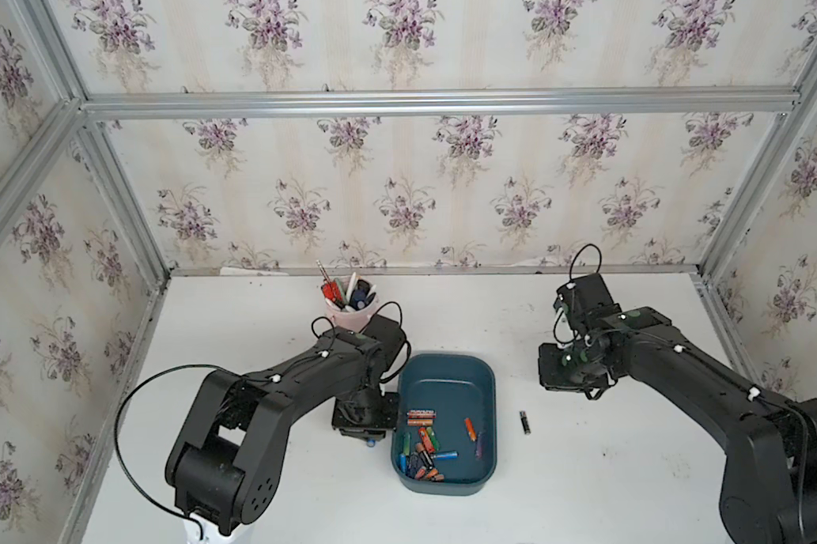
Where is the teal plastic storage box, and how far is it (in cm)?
(465, 423), 98.7 cm
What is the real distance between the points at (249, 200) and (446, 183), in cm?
38.7
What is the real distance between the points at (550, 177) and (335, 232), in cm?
44.4
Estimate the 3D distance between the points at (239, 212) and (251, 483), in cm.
75.7
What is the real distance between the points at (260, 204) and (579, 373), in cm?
70.3
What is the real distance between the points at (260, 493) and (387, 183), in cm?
72.5
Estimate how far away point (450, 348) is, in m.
1.103
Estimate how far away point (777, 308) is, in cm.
107.7
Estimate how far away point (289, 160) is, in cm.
107.3
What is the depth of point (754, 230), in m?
1.144
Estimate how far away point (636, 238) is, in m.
1.228
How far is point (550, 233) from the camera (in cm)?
122.2
